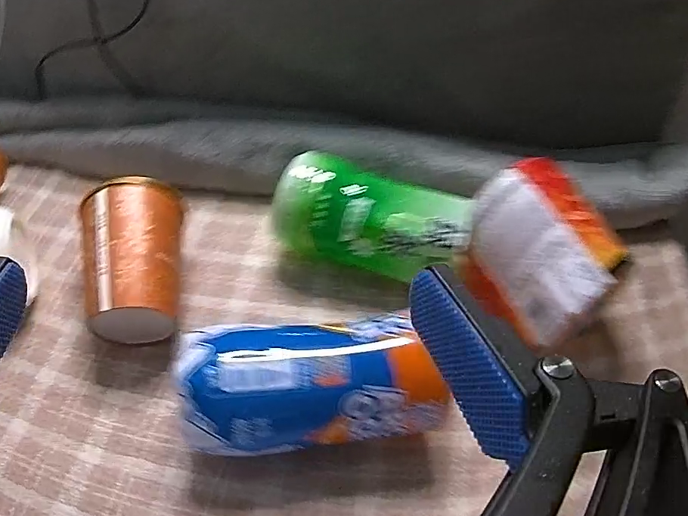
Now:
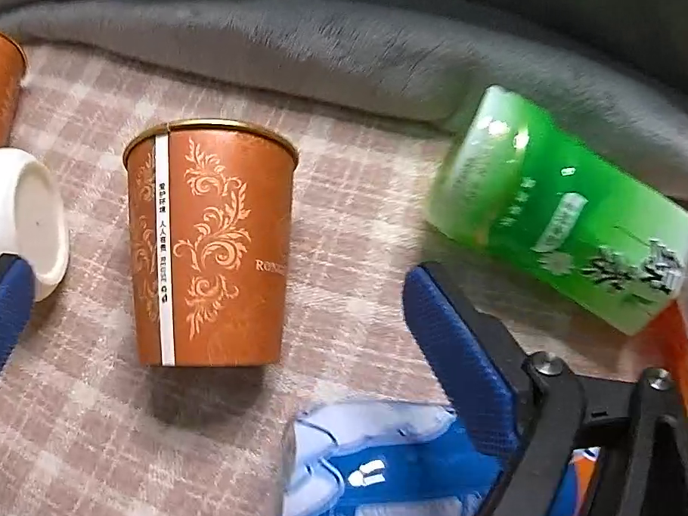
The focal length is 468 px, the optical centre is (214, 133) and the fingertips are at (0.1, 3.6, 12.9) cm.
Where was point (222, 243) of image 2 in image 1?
[139, 241]
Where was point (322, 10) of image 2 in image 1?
[205, 127]
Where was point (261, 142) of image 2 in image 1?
[162, 191]
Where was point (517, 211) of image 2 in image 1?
[319, 216]
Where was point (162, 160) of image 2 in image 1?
[101, 201]
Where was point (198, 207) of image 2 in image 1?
[124, 222]
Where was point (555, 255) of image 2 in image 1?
[358, 242]
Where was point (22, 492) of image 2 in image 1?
out of view
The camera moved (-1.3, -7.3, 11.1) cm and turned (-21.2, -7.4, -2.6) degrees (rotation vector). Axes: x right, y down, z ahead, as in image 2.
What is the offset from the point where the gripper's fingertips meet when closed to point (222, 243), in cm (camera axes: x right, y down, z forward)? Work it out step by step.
Same point in image 1: (139, 241)
Lens distortion: small
Without the rotation = (139, 241) rotated by (21.2, 7.4, 2.6) degrees = (201, 63)
Shift in y = 63 - 243 = -180 px
Pixels from centre = 63 - 133 = -70 px
Depth = (focal length × move down - pixels from centre × move ahead) / shift = (468 × (-7.3) - (-70) × 11.1) / (-180) = (-3416.4 - (-777)) / (-180) = -2639.4 / (-180) = 14.7 cm
Right of the camera ≈ 0.3 cm
Down from the camera ≈ 3.6 cm
From the fingertips = (right, down, depth) - fingertips = (0.3, 3.6, 14.7) - (0.1, 3.6, 12.9) = (0.2, 0.0, 1.8) cm
Is that point where the fingertips would close? no
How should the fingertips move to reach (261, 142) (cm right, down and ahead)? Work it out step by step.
Same point in image 1: (162, 191)
Lens distortion: small
Without the rotation = (162, 191) rotated by (21.2, 7.4, 2.6) degrees = (224, 14)
Shift in y = 14 - 142 = -128 px
Pixels from centre = 14 - 133 = -119 px
Depth = (focal length × move down - pixels from centre × move ahead) / shift = (468 × (-7.3) - (-119) × 11.1) / (-128) = (-3416.4 - (-1320.9)) / (-128) = -2095.5 / (-128) = 16.4 cm
Right of the camera = (x - centre x) × depth / focal length = (261 - 214) × 16.4 / 468 = 1.6 cm
Down from the camera = (y - centre y) × depth / focal length = (142 - 133) × 16.4 / 468 = 0.3 cm
From the fingertips = (right, down, depth) - fingertips = (1.6, 0.3, 16.4) - (0.1, 3.6, 12.9) = (1.5, -3.3, 3.5) cm
Is that point where the fingertips would close? no
